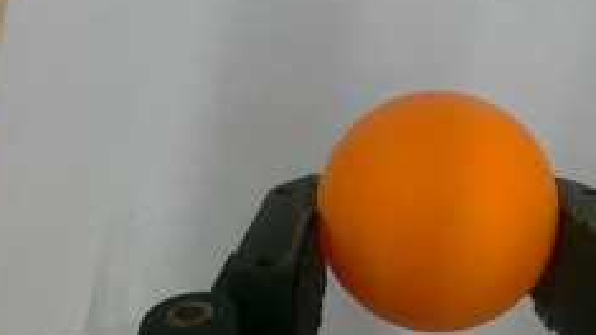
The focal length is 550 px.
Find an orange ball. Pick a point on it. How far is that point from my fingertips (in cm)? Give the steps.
Where the fingertips would meet: pixel (430, 222), depth ≈ 11.4 cm
Orange ball: pixel (437, 196), depth ≈ 7.3 cm
Ahead = object depth − fingertip depth = 7.3 − 11.4 = -4.1 cm
Right of the fingertips ≈ -0.2 cm
Down from the fingertips ≈ -0.6 cm
Total distance = √(ahead² + right² + down²) = √((-4.1)² + (-0.2)² + (-0.6)²) = 4.1 cm
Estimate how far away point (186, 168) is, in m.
0.26
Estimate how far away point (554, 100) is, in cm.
22.8
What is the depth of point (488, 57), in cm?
23.4
